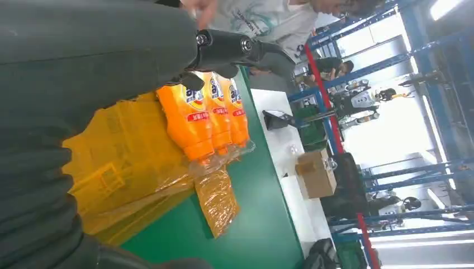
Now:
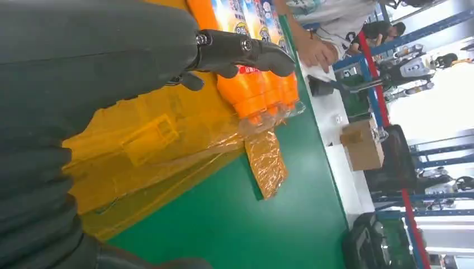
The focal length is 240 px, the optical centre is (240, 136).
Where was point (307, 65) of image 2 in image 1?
[263, 101]
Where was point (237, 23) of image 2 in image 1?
hidden
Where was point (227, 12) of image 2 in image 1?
hidden
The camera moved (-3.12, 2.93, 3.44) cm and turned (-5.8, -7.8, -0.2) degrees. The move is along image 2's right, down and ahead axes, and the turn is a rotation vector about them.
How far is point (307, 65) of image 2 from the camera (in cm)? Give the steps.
Match in image 1: (263, 101)
Lens distortion: small
Corrected for the turn = (263, 101) rotated by (5.8, 7.8, 0.2) degrees = (298, 75)
Shift in y = 75 − 65 = 10 px
Pixels from centre = 75 − 136 = -61 px
Depth = (focal length × move down − pixels from centre × move ahead) / shift = (240 × 2.93 − (-61) × 3.44) / 10 = (703.2 − (-209.84)) / 10 = 913.04 / 10 = 91.3 cm
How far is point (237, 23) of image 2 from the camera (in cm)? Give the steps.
Match in image 1: hidden, so can't triangulate
Depth ≈ 39.9 cm
